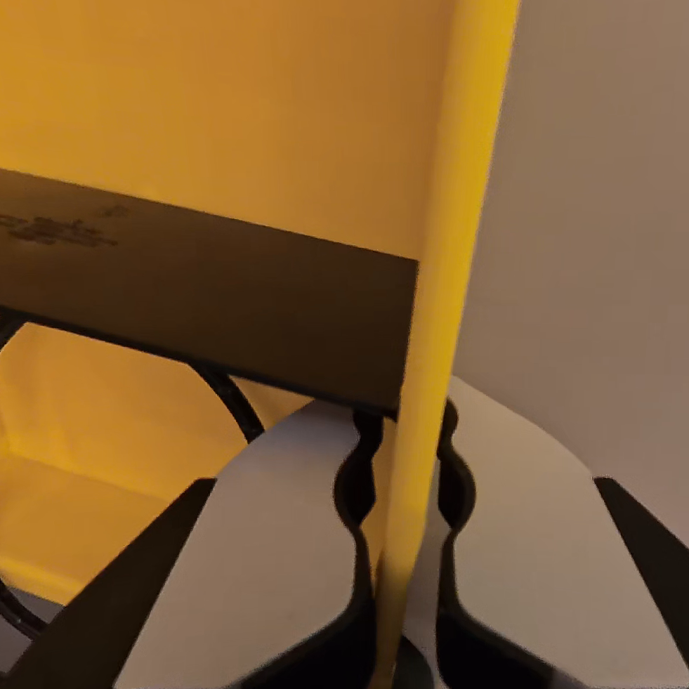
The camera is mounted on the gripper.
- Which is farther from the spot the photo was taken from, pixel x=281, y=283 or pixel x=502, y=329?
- Pixel x=502, y=329.
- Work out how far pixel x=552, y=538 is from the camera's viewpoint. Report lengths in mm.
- Roughly 77 mm.
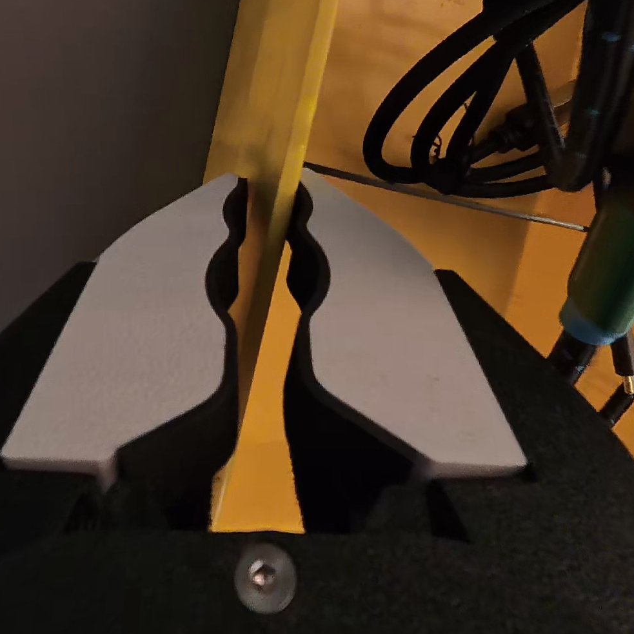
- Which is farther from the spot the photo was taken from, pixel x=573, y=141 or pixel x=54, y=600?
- Pixel x=573, y=141.
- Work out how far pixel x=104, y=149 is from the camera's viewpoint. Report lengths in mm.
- Roughly 179 mm.
